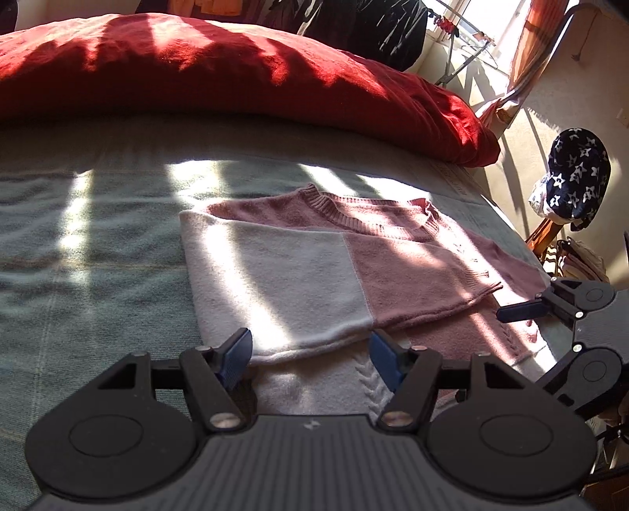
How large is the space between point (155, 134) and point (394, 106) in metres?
0.465

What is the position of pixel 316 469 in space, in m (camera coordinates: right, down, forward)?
(0.001, 0.037, 0.043)

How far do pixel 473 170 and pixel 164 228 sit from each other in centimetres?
201.4

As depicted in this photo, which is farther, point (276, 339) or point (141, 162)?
point (141, 162)

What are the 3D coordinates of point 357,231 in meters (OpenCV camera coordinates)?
(0.054, -0.040, 0.335)

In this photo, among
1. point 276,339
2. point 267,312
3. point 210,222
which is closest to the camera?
point 276,339

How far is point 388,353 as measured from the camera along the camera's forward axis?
0.120 meters

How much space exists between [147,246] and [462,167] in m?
0.889

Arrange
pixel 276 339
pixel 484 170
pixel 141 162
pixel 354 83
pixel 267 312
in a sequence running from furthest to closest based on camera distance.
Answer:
pixel 484 170 → pixel 354 83 → pixel 141 162 → pixel 267 312 → pixel 276 339

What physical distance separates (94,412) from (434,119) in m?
0.811

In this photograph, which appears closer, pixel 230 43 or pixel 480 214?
pixel 230 43

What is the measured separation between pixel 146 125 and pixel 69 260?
0.270 m

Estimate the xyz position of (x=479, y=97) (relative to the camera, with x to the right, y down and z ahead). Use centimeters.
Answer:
(125.0, -125.3, 165.5)

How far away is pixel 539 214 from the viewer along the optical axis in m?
1.095

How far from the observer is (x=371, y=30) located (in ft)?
4.710

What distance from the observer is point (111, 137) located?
317 millimetres

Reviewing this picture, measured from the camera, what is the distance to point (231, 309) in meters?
0.203

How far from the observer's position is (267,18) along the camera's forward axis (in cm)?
124.5

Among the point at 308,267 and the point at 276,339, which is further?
the point at 308,267

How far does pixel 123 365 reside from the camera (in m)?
0.077

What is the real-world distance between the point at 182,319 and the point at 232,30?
639 millimetres

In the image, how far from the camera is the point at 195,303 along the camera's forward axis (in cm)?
20.5

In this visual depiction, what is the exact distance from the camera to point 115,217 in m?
0.241
